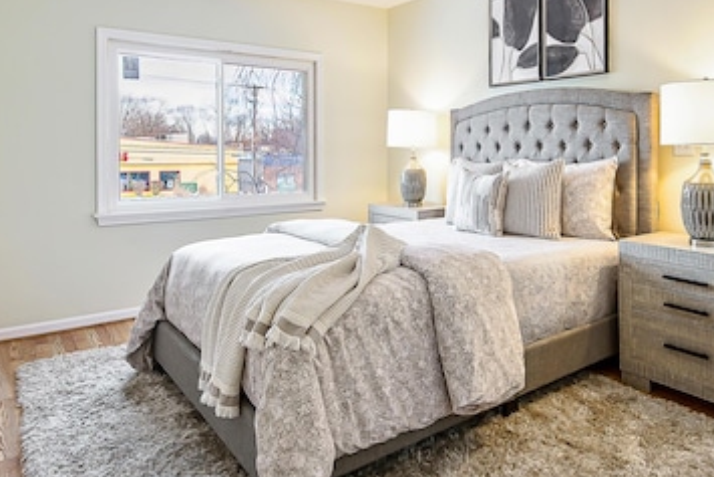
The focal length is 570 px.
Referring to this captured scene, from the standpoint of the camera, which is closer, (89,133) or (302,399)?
(302,399)

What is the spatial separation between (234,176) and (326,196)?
79 cm

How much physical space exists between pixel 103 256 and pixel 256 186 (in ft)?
3.85

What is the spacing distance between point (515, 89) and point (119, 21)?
2748 millimetres

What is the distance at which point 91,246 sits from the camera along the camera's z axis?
4.13 metres

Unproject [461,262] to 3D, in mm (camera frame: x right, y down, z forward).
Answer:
(409, 88, 2150)

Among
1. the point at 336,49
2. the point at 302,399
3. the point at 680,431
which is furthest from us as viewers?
the point at 336,49

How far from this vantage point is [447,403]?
2128 millimetres

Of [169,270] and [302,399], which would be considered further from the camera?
[169,270]

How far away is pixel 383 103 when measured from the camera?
5.14m

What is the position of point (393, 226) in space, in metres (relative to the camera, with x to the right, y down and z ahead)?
(0.25, -0.08, 3.58)

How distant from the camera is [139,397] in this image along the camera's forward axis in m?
2.92

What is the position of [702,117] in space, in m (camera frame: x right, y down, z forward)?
(1.59, -0.55, 2.37)

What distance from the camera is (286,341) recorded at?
1787 mm

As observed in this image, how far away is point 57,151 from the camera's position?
13.0 feet

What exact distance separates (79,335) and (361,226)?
2481 mm

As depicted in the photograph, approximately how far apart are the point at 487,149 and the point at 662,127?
149 cm

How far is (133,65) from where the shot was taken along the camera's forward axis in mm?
4169

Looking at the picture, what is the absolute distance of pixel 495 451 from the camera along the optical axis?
2.17 m

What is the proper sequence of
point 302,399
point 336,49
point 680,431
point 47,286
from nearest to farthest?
point 302,399, point 680,431, point 47,286, point 336,49

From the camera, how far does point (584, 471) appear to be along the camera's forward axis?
2.00 metres

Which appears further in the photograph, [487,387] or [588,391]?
[588,391]

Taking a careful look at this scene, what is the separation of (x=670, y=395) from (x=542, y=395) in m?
0.61
